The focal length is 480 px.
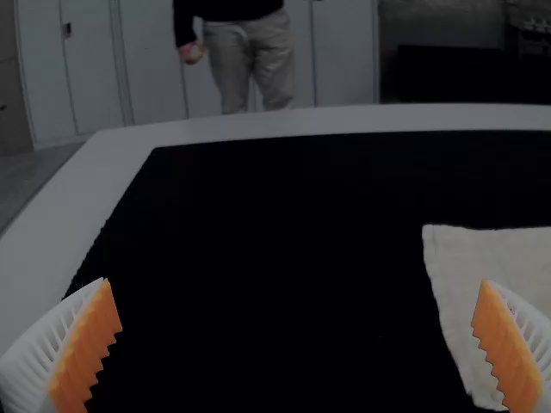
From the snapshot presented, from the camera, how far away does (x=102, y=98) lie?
339.4cm

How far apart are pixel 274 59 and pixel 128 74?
1.926 metres

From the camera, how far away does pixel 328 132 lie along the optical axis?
914 mm

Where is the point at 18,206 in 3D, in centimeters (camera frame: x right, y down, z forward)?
(-183.8, -5.8, 257.2)

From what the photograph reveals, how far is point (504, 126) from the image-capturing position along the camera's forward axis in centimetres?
93.1

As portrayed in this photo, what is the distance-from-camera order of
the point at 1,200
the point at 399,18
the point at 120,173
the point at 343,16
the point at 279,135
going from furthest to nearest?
the point at 399,18, the point at 343,16, the point at 1,200, the point at 279,135, the point at 120,173

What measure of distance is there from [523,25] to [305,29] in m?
1.955

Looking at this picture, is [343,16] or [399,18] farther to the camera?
[399,18]

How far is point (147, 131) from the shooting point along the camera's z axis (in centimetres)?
102.8

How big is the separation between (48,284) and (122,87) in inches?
127.84

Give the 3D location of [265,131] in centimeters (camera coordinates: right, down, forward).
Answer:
(-7.0, -16.9, 94.5)

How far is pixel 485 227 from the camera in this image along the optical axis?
1.752ft

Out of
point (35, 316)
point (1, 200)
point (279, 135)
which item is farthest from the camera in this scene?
point (1, 200)

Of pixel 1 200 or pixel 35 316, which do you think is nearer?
pixel 35 316

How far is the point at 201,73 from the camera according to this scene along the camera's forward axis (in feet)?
10.993

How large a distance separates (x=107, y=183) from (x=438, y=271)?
57.8cm

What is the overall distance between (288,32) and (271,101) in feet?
1.103

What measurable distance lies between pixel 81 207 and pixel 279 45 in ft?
4.531

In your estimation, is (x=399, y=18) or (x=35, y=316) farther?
(x=399, y=18)

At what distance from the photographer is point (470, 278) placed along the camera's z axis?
0.447 metres

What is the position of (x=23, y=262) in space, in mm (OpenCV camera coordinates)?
(-382, 66, 545)

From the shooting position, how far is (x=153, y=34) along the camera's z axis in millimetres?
3176

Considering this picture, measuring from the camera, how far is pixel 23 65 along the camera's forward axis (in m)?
3.165
